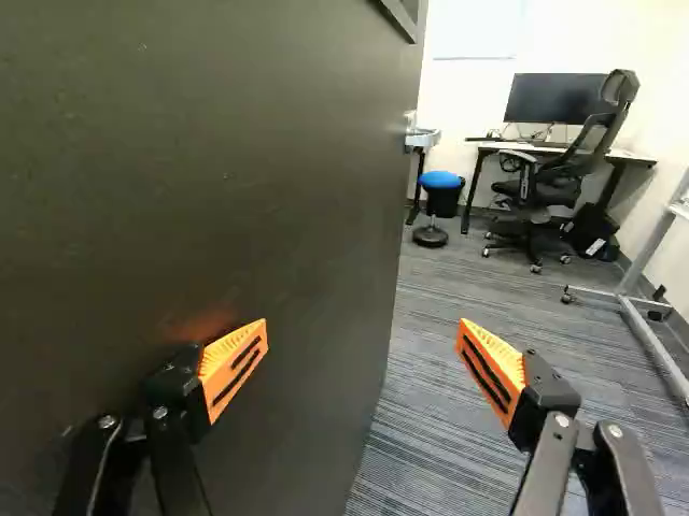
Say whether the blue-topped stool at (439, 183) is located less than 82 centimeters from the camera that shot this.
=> No.
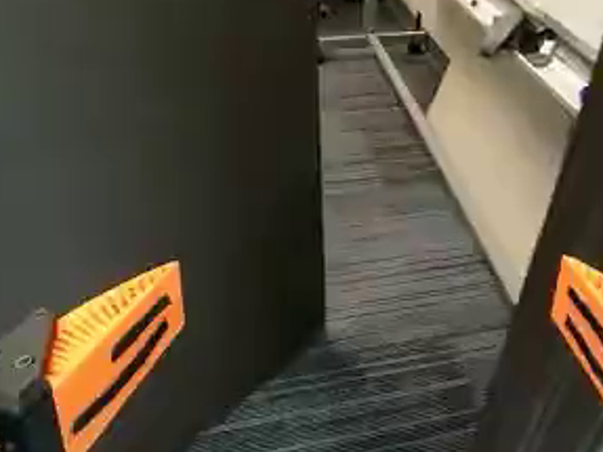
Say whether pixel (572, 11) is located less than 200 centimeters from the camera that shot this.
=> Yes.
